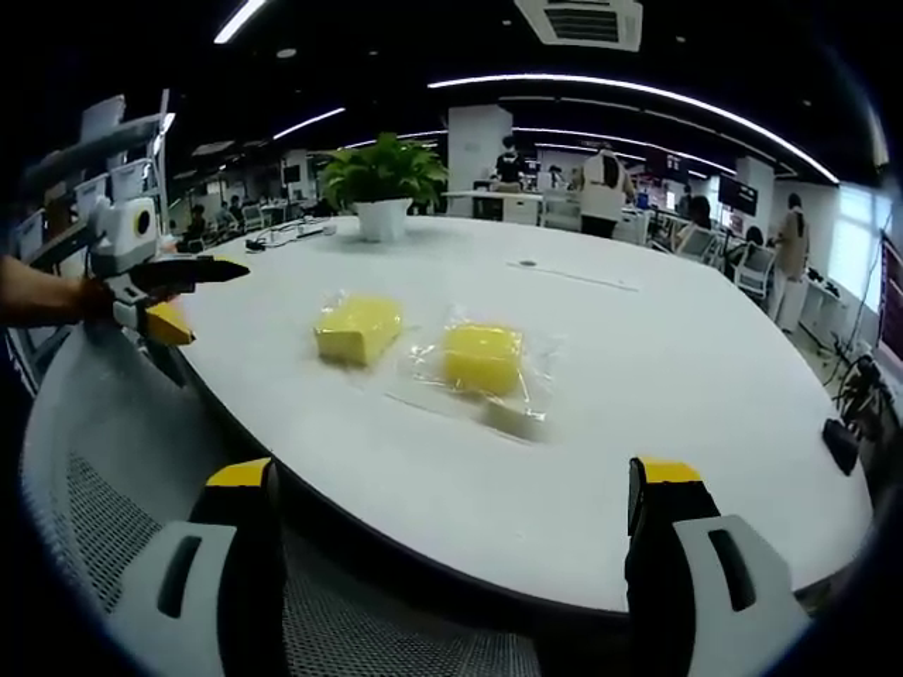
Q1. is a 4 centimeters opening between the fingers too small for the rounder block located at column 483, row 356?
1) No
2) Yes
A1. 2) Yes

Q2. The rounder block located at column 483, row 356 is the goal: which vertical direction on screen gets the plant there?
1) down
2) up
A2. 1) down

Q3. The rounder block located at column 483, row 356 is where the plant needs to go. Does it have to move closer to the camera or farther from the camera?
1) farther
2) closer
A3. 2) closer

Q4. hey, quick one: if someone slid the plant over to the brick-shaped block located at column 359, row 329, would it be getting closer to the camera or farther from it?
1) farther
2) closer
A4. 2) closer

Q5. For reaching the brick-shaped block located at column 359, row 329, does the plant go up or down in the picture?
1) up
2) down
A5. 2) down

